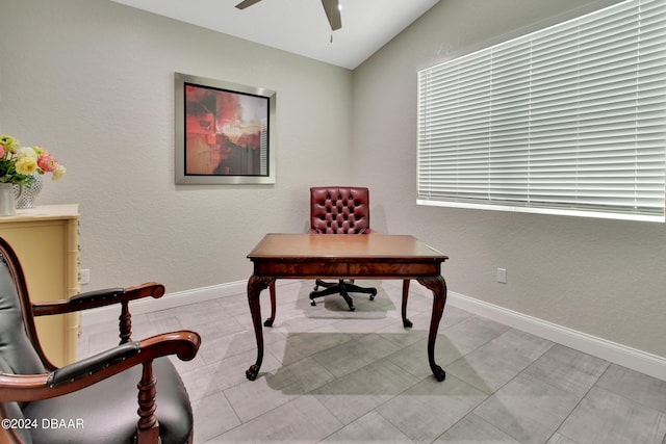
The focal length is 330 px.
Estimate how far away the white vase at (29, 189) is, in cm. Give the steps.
Opposite edges: (34, 176), (34, 207)
Physical size ≈ 19.6 cm
Size in the image = 207 − 176 = 31 px
Depth = focal length × physical size ÷ size in the image = 330 × 19.6 ÷ 31 = 208.6 cm
